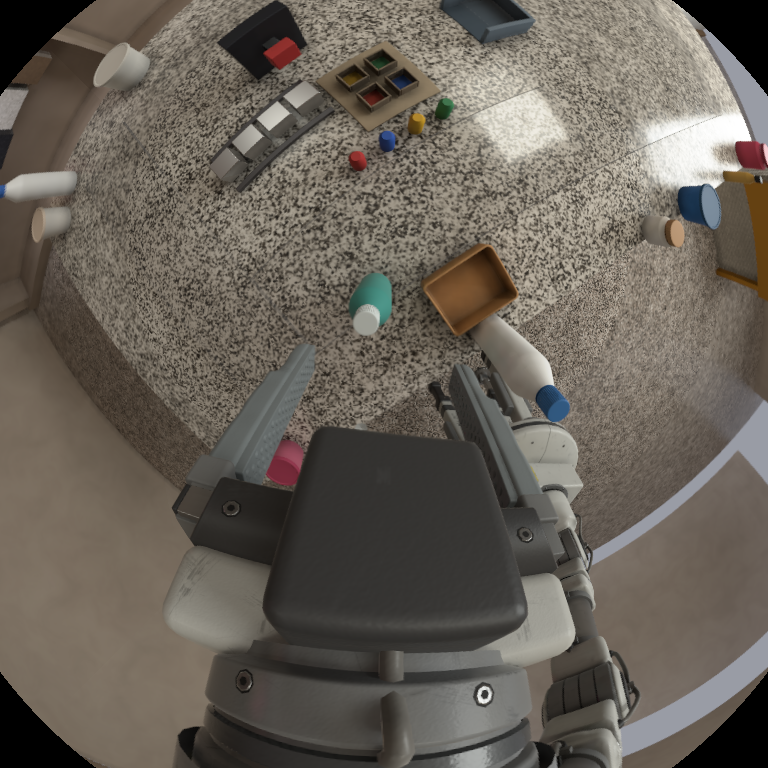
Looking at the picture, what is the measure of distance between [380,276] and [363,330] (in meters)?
0.184

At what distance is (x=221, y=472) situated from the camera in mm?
70

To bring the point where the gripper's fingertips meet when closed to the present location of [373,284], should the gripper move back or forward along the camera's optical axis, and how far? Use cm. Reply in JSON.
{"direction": "forward", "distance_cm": 19.6}

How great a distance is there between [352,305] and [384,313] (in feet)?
0.134

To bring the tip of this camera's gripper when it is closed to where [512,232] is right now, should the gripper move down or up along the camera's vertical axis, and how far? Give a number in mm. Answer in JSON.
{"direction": "up", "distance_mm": 268}

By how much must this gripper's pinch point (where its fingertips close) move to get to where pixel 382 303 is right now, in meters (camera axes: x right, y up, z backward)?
(-0.001, 0.087, -0.170)

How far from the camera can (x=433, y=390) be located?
3.911ft

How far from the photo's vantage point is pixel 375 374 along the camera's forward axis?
1.948ft

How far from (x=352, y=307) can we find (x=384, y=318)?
0.137ft

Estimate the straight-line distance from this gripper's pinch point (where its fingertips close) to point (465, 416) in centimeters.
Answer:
5.9

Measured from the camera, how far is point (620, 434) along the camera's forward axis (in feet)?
5.475

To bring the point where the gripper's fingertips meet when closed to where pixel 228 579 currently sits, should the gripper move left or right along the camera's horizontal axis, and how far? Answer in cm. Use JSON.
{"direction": "left", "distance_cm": 2.8}

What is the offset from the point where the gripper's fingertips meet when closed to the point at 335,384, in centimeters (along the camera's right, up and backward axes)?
(-10.2, -1.1, -43.9)

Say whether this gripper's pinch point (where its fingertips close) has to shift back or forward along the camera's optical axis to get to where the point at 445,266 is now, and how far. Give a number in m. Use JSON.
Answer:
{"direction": "forward", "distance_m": 0.296}

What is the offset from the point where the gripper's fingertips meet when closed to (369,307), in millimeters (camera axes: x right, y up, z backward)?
(-16, 74, -142)

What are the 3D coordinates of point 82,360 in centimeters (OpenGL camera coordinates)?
(-248.3, 19.4, -144.5)

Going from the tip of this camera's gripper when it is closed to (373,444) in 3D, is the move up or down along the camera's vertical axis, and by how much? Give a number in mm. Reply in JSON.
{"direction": "down", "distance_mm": 20}

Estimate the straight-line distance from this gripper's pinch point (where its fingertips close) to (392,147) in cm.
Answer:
43.1

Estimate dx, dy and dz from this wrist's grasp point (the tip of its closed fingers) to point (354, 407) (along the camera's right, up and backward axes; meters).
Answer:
(-0.065, -0.062, -0.466)

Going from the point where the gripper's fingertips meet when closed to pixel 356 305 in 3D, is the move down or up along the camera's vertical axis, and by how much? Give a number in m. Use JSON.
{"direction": "up", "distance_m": 0.083}
